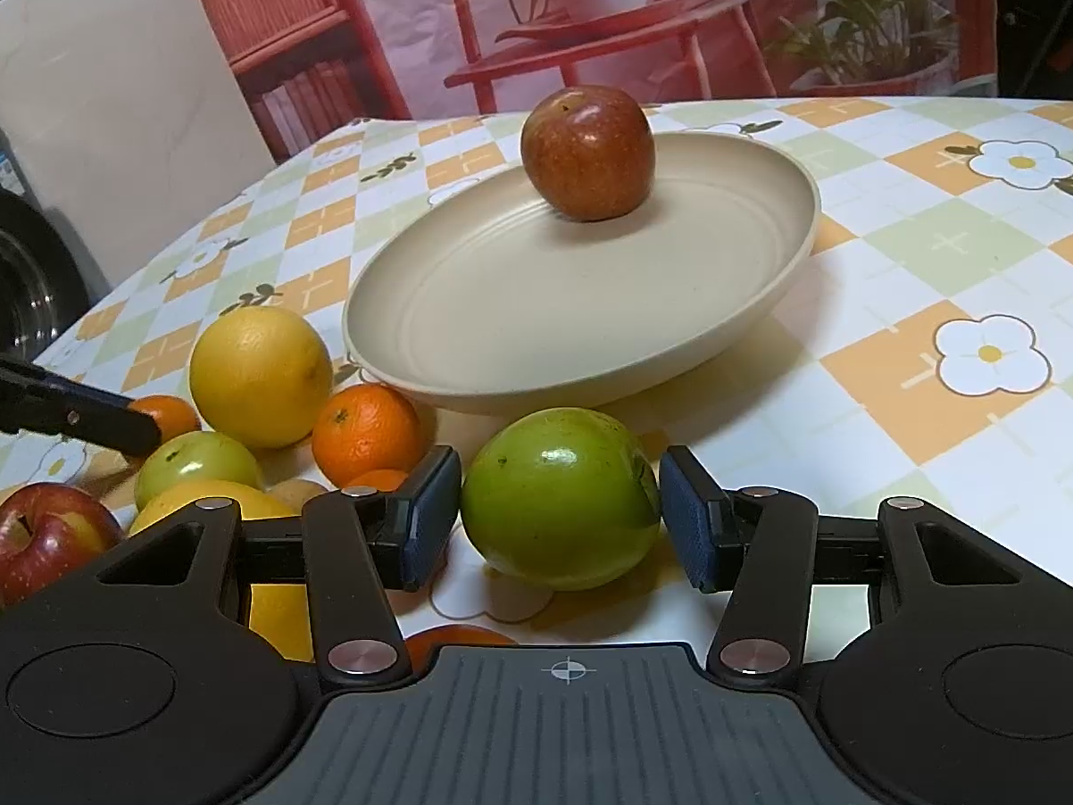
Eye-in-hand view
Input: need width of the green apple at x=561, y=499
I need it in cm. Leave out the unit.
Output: 4.1
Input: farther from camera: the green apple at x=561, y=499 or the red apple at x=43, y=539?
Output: red apple
